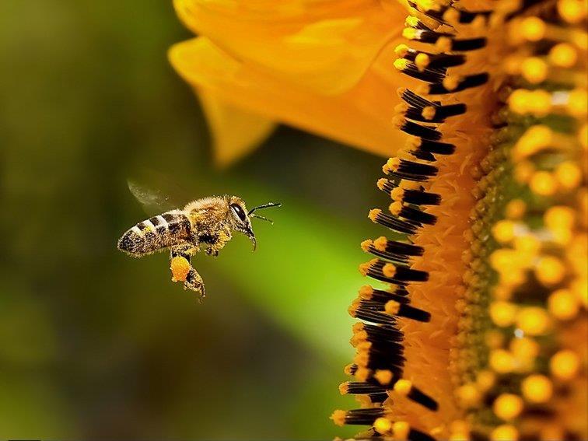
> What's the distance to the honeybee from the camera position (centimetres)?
About 11.5 centimeters
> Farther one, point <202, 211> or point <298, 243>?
Point <298, 243>
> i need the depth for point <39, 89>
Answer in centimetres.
About 14.3 centimeters
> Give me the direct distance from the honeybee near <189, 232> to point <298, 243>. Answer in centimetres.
About 3.6 centimeters
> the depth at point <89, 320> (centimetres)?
About 15.1 centimeters
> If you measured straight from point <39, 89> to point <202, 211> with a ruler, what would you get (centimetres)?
About 3.6 centimeters
